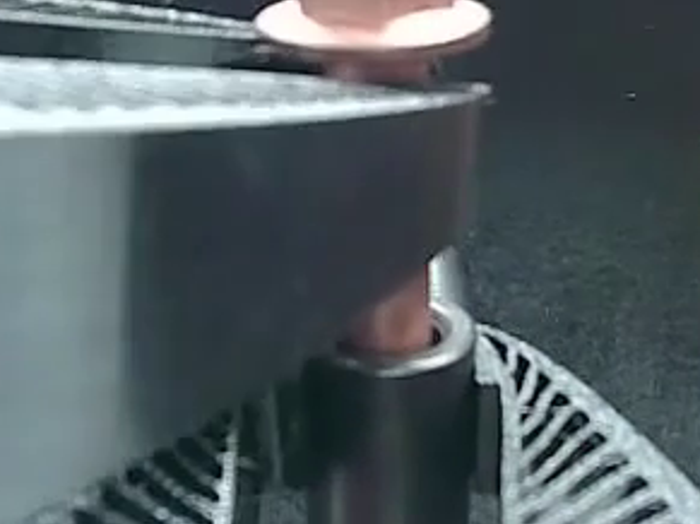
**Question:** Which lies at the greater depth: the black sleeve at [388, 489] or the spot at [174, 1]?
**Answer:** Looks like the spot at [174, 1].

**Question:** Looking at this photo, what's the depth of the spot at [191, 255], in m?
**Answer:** Looks like 0.073 m.

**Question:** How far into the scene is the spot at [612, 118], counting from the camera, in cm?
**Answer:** The depth is 32.0 cm.

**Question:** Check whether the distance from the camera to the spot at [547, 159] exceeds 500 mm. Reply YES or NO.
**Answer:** NO

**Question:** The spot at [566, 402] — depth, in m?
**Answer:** That's 0.118 m.

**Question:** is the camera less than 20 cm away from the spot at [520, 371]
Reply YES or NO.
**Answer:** YES

